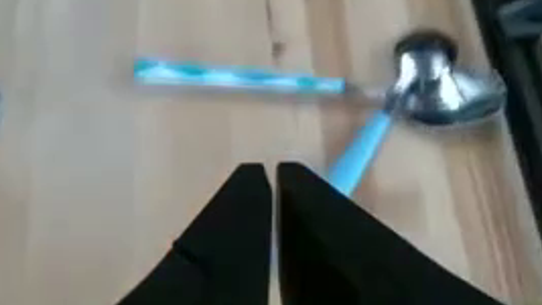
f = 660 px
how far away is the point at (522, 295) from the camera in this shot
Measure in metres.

The depth is 0.304 metres.

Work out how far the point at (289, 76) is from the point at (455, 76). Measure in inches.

roughly 3.2 inches

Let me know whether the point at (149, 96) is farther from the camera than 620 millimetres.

No

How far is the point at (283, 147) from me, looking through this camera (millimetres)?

About 312 millimetres.

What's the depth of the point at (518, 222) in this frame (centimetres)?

Looks like 31.8 centimetres.

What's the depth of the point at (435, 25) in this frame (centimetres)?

Roughly 35.6 centimetres from the viewpoint.

